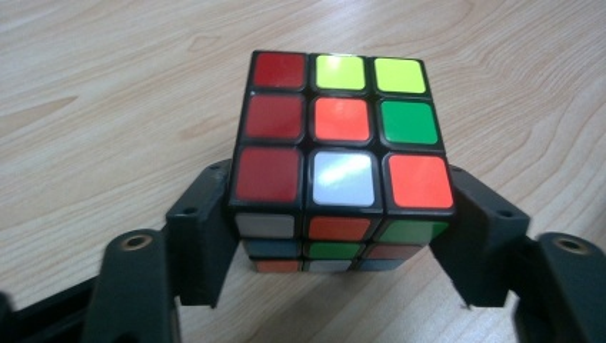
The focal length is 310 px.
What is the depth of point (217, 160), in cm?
14.3
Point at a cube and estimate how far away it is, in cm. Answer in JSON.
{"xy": [342, 203], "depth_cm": 6.8}
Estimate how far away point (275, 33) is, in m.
0.19
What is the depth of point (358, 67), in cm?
8.6
